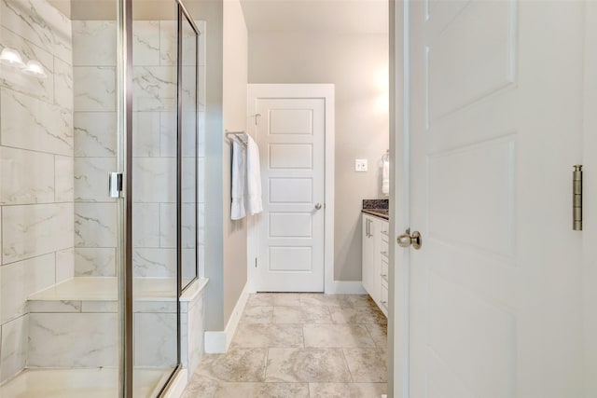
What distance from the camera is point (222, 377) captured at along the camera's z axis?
1.55 metres

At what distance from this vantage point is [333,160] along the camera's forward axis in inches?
112

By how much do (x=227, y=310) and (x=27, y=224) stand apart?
1220mm

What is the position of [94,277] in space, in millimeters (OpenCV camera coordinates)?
(-1251, 481, 1687)

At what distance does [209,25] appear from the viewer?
1.78 metres

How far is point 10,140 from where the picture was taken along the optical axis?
135 centimetres

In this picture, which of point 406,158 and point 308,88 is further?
point 308,88

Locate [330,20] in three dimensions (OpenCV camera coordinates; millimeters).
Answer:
(307, -1697, 2617)

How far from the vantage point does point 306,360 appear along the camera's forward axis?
171cm

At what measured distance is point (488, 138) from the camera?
0.63m

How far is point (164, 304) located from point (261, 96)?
6.95 feet

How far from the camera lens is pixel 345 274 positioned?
9.40 ft

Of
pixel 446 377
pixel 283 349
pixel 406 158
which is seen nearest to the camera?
pixel 446 377

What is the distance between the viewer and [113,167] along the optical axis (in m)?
1.31

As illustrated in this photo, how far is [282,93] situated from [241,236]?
1.50 metres

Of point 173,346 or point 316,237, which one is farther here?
point 316,237

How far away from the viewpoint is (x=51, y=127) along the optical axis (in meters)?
1.58

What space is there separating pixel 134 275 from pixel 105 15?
59.8 inches

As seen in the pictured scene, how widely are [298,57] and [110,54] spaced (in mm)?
1803

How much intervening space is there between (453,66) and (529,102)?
0.30 meters

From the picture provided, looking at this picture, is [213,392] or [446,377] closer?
[446,377]

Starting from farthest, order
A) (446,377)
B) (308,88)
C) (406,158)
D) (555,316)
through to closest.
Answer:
(308,88) > (406,158) > (446,377) > (555,316)

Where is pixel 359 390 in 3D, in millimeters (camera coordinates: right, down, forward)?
(325, 1017, 1462)
